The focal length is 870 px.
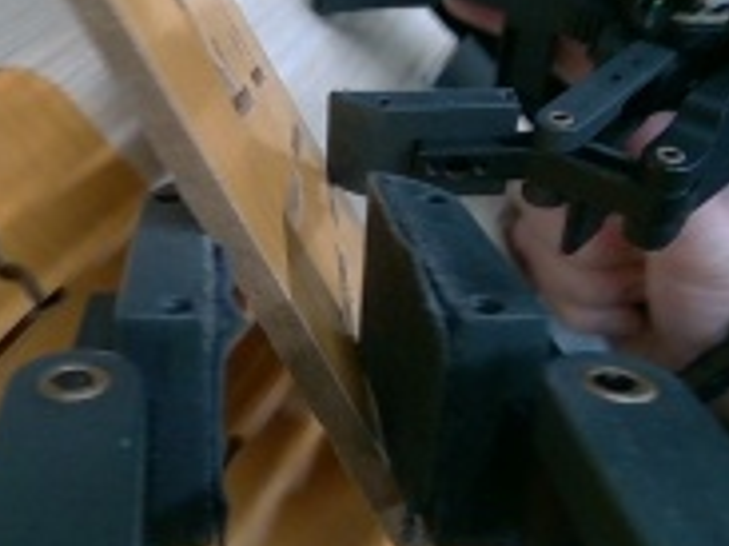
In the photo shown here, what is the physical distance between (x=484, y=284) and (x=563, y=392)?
0.014 meters

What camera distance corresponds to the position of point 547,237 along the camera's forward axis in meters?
0.267

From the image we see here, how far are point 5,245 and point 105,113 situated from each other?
0.054 m

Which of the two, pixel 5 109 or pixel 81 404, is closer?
pixel 81 404

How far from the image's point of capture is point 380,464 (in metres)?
0.097

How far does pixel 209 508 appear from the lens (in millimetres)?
80

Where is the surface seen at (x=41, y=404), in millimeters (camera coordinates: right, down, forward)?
(-26, 11, 67)

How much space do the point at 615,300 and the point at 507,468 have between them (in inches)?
7.46

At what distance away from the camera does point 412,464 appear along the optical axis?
0.089 m

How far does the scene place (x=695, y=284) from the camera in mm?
247

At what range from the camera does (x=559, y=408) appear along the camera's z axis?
0.239 feet

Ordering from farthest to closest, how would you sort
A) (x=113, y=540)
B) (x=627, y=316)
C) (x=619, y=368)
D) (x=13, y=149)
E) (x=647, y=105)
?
(x=627, y=316) → (x=647, y=105) → (x=13, y=149) → (x=619, y=368) → (x=113, y=540)

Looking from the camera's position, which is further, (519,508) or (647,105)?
(647,105)

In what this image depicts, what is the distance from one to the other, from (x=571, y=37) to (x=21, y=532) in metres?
0.227

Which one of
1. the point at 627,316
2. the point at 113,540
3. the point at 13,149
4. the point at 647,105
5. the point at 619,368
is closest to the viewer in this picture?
the point at 113,540

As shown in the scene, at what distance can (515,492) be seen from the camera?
0.085 meters

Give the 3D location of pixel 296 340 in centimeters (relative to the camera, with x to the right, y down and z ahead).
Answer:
(-0.8, 0.7, 9.5)

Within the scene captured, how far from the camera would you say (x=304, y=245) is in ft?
0.409

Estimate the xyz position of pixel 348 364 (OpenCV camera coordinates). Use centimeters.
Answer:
(-0.2, 1.1, 10.6)

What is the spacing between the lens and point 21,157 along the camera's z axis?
16.4 centimetres

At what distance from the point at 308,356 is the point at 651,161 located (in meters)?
0.113

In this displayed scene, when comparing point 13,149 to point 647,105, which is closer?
point 13,149
